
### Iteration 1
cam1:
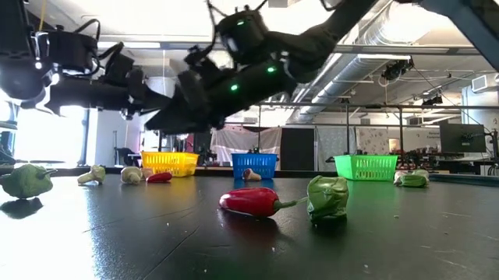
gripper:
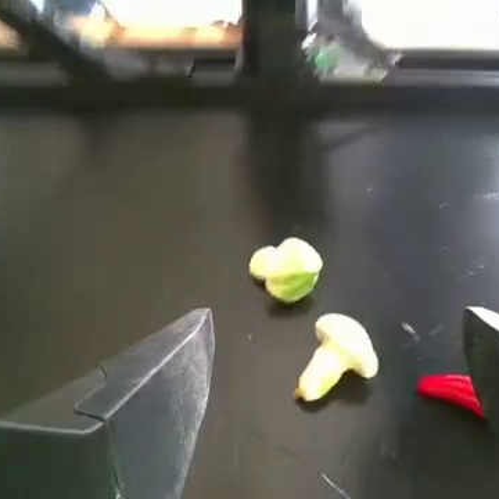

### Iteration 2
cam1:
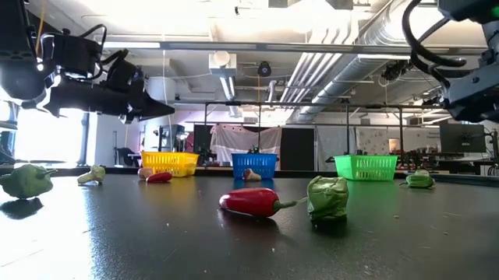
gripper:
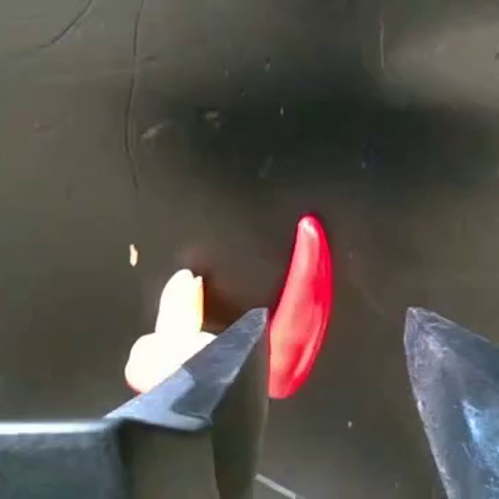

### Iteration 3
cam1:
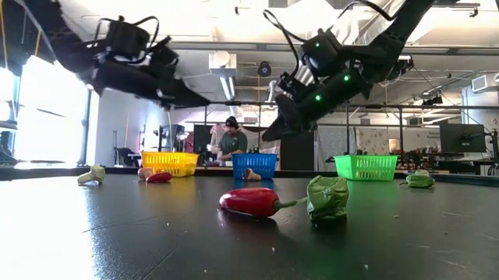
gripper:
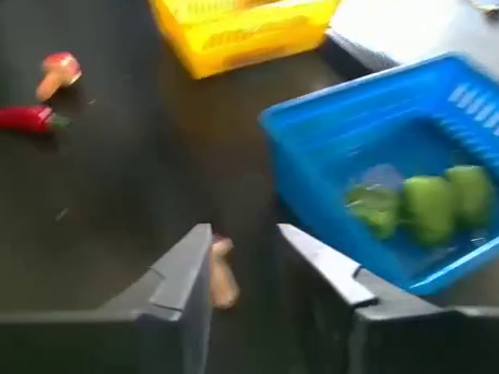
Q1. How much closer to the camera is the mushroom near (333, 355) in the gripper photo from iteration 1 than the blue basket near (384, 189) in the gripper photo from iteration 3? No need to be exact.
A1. 3 cm

